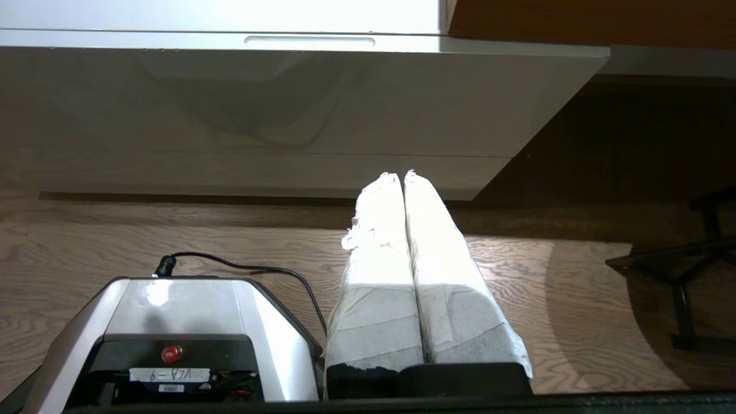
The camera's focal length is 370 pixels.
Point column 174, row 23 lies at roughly 35.6 centimetres from the camera.
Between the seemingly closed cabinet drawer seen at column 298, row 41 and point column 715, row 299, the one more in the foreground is the seemingly closed cabinet drawer seen at column 298, row 41.
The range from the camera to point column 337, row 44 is 34.7 centimetres.
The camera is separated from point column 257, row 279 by 85.3 centimetres.
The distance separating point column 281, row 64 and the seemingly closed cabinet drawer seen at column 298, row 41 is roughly 3.3 centimetres.
